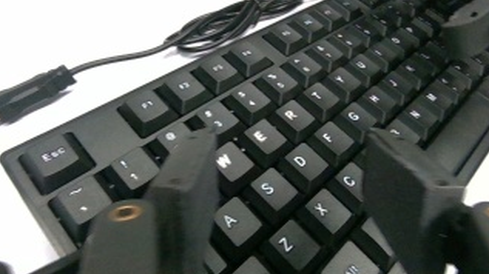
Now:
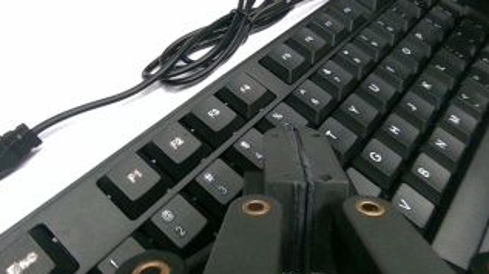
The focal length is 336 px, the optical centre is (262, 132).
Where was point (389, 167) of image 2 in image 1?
[364, 125]
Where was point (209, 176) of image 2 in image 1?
[208, 112]
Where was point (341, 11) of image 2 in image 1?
[341, 4]
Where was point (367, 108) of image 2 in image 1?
[352, 79]
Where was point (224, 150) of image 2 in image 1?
[224, 97]
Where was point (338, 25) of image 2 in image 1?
[336, 14]
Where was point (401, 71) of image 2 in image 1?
[388, 55]
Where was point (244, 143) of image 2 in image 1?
[241, 93]
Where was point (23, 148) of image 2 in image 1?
[61, 84]
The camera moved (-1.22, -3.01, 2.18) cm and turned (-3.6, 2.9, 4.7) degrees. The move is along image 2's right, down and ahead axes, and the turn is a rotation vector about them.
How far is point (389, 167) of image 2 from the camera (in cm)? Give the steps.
In image 1: (364, 125)
Lens distortion: small
Corrected for the turn = (364, 125) rotated by (3.6, -2.9, -4.7) degrees = (344, 97)
Disparity in y = 97 - 167 = -70 px
Pixels from centre = 97 - 132 = -35 px
Depth = (focal length * move down - pixels from centre * move ahead) / disparity = (336 * (-3.01) - (-35) * 2.18) / (-70) = (-1011.36 - (-76.3)) / (-70) = -935.06 / (-70) = 13.4 cm
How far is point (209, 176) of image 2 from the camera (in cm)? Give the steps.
In image 1: (208, 112)
Lens distortion: small
Corrected for the turn = (208, 112) rotated by (3.6, -2.9, -4.7) degrees = (188, 96)
Disparity in y = 96 - 176 = -80 px
Pixels from centre = 96 - 132 = -36 px
Depth = (focal length * move down - pixels from centre * move ahead) / disparity = (336 * (-3.01) - (-36) * 2.18) / (-80) = (-1011.36 - (-78.48)) / (-80) = -932.88 / (-80) = 11.7 cm
